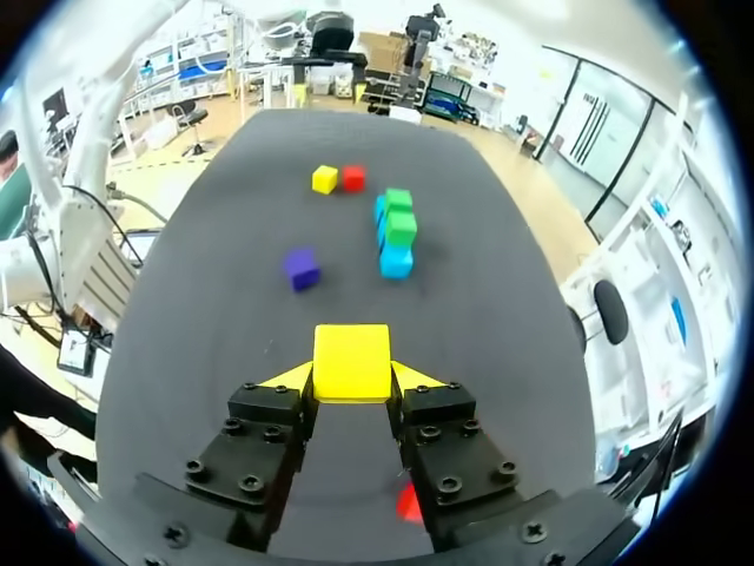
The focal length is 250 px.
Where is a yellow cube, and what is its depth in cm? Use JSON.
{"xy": [351, 362], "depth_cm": 9.0}
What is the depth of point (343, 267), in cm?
30.3
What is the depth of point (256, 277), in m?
0.27
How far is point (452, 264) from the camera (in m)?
0.34
